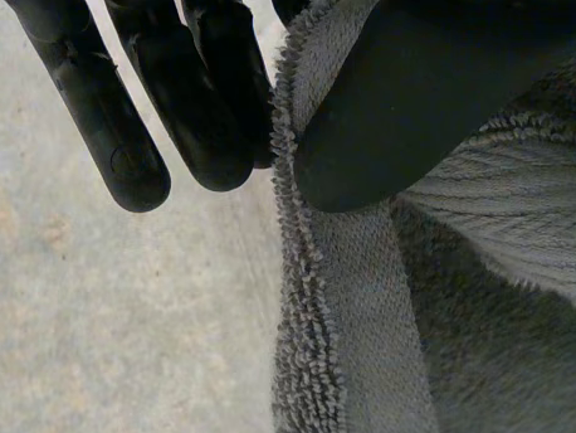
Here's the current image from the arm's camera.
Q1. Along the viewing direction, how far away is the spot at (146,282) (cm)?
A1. I'd estimate 67.1 cm.

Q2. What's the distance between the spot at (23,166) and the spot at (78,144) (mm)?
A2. They're about 76 mm apart.

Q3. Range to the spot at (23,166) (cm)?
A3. Estimated at 64.5 cm.

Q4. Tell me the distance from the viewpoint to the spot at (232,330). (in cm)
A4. Roughly 69.4 cm.

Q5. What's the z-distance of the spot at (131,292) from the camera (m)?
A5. The camera is 0.665 m from the spot at (131,292).

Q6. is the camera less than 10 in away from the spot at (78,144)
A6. no

